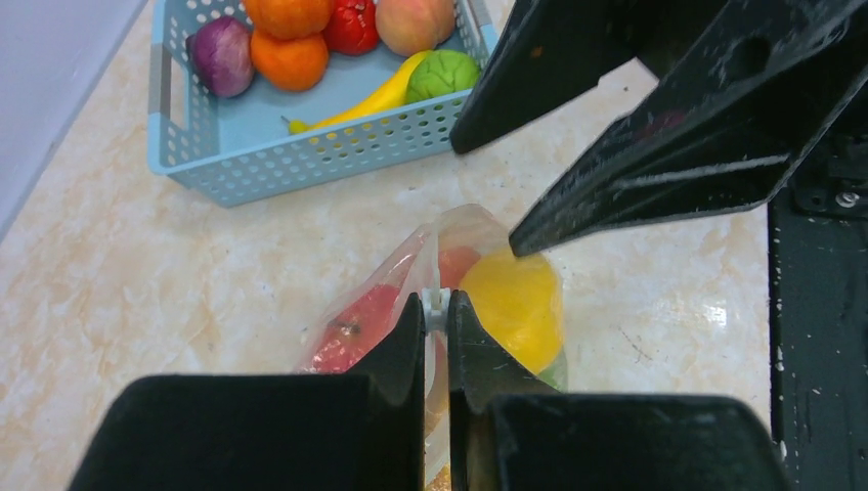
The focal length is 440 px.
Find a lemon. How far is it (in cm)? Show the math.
Location: (511, 285)
Edge pixels: (480, 259), (562, 341)
Apparent size = sqrt((562 - 480)^2 + (341 - 259)^2) = 116 px
Real size ≈ 6.5 cm
Depth = focal length * real size / apparent size = 440 * 6.5 / 116 = 24.7 cm
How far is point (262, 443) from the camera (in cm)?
3.1
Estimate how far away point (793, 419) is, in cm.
30.9
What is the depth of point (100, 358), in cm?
38.4
